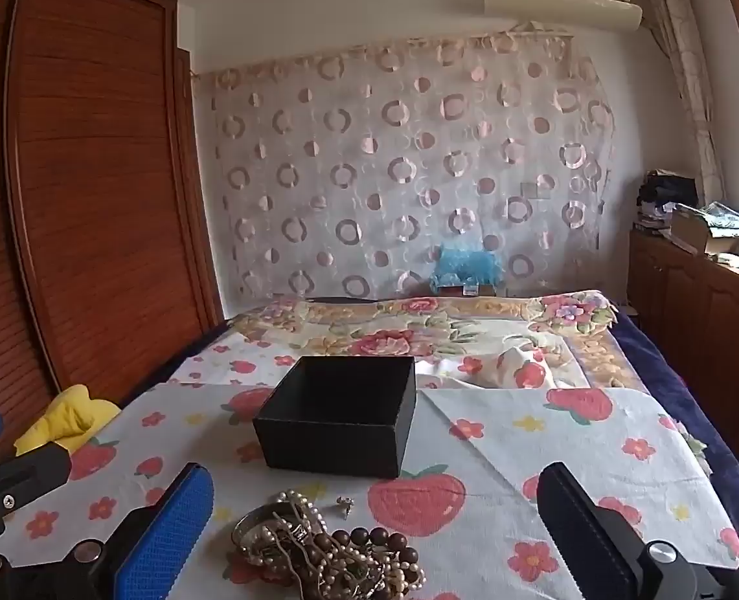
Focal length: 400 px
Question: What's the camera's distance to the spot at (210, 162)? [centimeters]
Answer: The spot at (210, 162) sits 222 cm from the camera.

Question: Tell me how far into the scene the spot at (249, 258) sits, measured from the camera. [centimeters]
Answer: In camera coordinates, the spot at (249, 258) has a depth of 237 cm.

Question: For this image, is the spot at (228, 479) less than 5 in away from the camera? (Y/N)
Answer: N.

